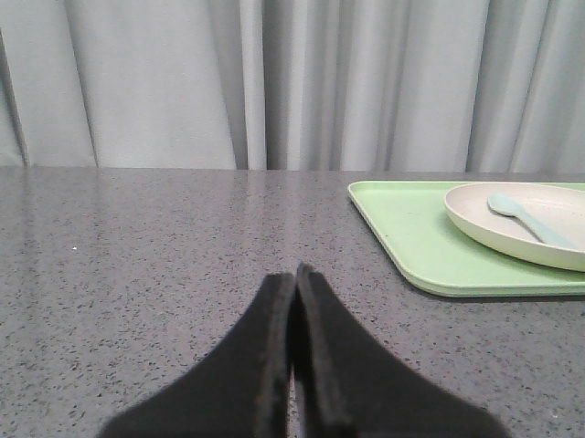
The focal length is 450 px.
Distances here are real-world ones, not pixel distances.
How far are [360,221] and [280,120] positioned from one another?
23.5 cm

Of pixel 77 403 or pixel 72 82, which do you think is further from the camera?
pixel 72 82

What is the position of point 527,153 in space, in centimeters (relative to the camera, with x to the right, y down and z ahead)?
(35.1, -6.7, 67.6)

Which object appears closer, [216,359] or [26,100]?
[216,359]

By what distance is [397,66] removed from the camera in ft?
2.052

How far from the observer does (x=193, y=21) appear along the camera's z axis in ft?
1.865

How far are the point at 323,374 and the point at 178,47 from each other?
0.575 metres

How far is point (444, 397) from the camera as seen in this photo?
62 millimetres

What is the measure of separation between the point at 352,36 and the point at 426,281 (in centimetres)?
39.5

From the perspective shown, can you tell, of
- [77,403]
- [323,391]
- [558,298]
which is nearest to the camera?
[323,391]

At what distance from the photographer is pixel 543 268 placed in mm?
369

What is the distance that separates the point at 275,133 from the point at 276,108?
0.036m

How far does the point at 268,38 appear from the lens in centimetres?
59.9

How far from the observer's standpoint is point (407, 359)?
0.258 m

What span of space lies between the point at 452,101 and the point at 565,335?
42.5 cm

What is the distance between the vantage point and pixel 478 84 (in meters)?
0.648

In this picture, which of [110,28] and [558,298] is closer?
[558,298]

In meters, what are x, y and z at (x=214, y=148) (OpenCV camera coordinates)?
(-0.111, -0.071, 0.631)

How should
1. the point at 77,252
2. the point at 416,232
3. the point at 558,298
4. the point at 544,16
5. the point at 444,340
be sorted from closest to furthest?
the point at 444,340
the point at 558,298
the point at 77,252
the point at 416,232
the point at 544,16

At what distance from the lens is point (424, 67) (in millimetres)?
624

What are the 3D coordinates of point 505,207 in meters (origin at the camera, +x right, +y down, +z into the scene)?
(0.231, 0.010, 0.491)

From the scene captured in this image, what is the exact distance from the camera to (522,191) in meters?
0.519

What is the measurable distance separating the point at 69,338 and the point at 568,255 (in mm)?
348
